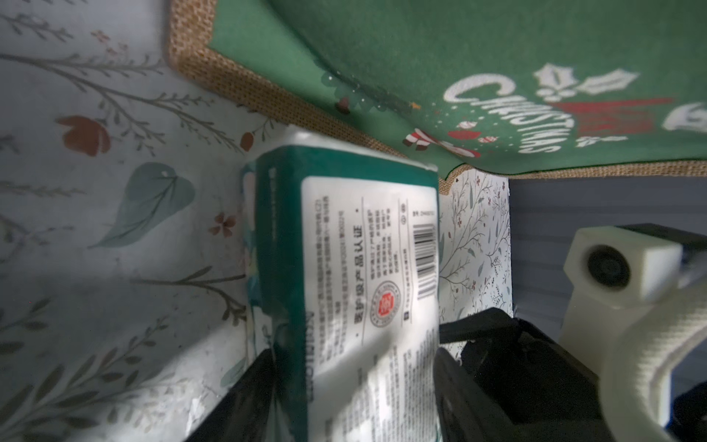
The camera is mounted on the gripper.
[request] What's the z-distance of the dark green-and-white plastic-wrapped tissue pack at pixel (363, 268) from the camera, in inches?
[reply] 3.5 in, roughly.
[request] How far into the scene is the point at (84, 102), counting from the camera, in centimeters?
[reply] 7.8 cm.
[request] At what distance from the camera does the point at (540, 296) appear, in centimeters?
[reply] It's about 54.3 cm away.
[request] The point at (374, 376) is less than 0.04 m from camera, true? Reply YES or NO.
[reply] NO
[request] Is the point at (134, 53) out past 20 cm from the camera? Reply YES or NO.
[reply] NO
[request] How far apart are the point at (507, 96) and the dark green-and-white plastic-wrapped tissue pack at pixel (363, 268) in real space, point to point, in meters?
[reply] About 0.076 m.
